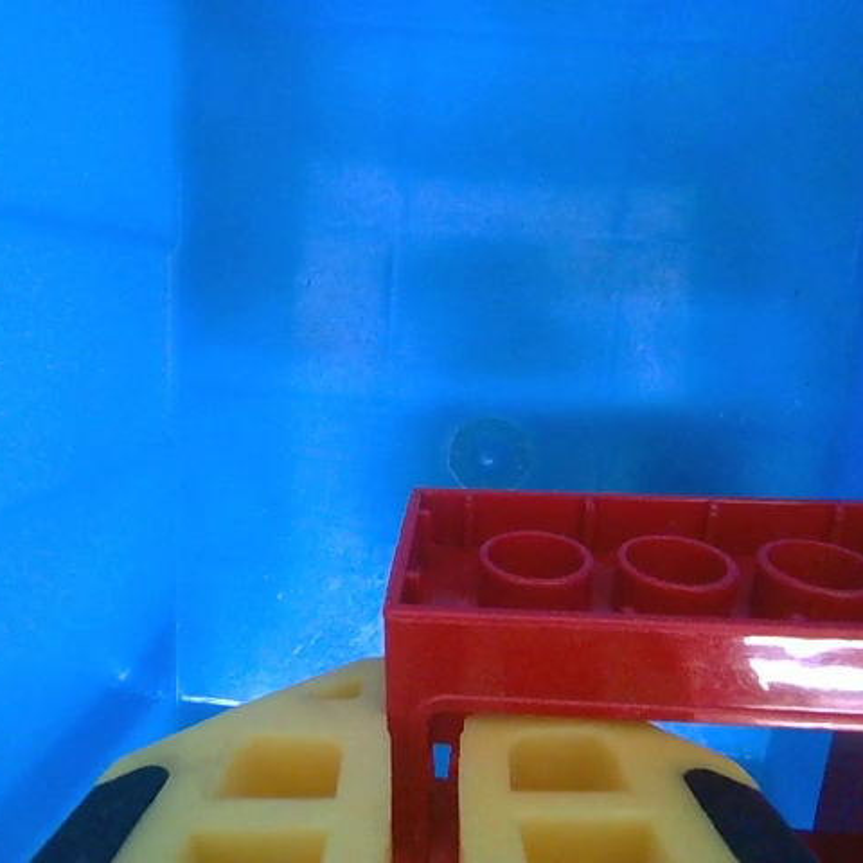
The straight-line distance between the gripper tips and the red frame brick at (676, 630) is 4.0 centimetres.
